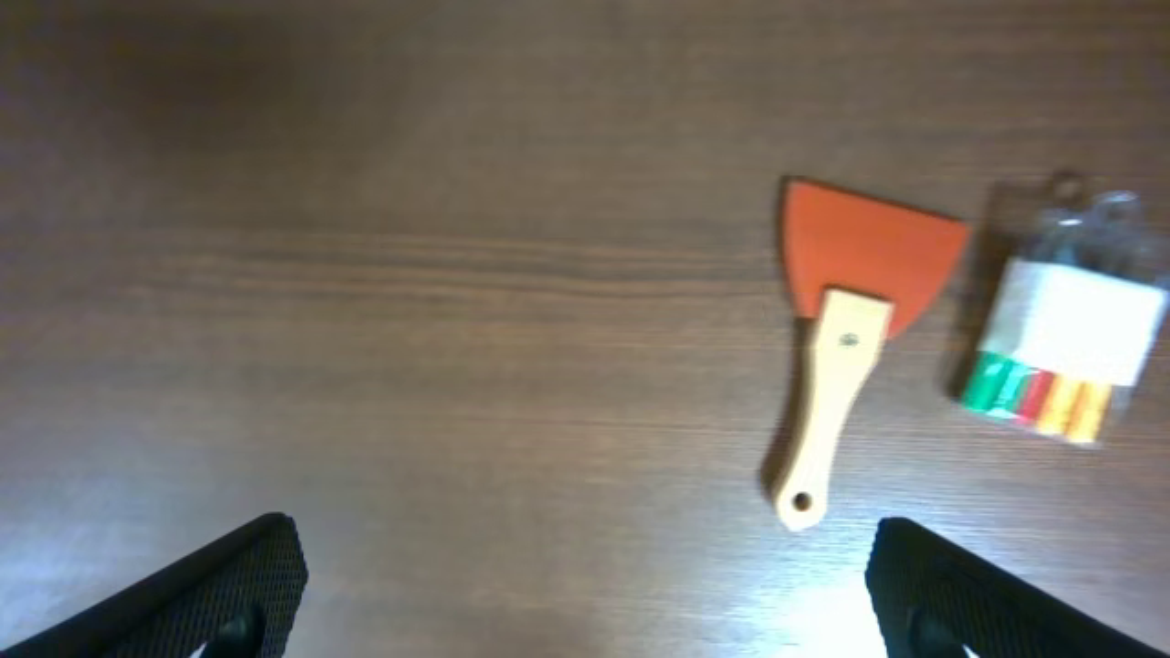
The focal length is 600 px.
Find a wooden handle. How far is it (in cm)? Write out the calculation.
Position in the image: (847, 344)
Opposite edges: (784, 521), (862, 297)
Size in the image = √((862 − 784)² + (521 − 297)²) = 237 px
Actual size ≈ 12.6 cm
Distance from the camera = focal length × actual size / size in the image = 600 × 12.6 / 237 = 31.9 cm
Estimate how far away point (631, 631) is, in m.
0.337
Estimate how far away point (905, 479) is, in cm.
32.6
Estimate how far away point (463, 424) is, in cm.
34.0
